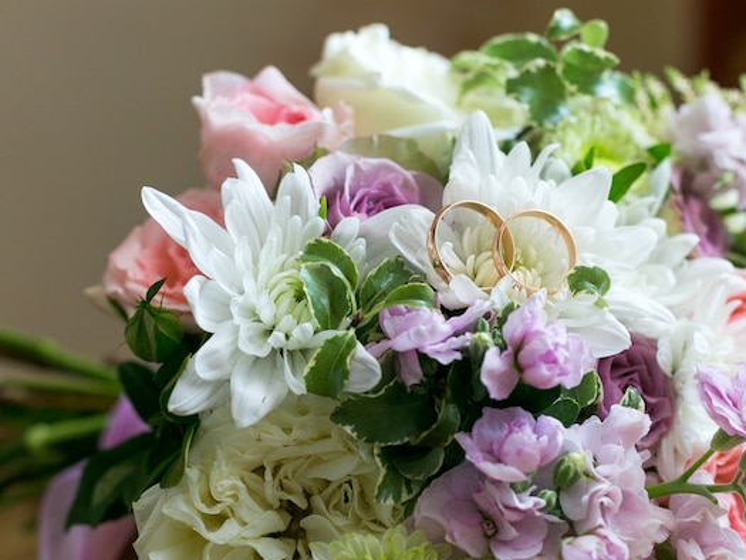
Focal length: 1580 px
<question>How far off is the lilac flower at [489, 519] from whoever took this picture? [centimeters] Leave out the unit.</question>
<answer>38</answer>
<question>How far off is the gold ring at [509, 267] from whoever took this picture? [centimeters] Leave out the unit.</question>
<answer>40</answer>
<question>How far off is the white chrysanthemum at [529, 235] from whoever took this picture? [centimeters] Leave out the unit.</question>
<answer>41</answer>
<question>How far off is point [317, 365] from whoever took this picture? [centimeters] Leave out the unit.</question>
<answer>38</answer>
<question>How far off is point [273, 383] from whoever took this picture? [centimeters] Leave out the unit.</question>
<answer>39</answer>
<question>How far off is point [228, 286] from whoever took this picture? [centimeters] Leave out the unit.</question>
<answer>39</answer>
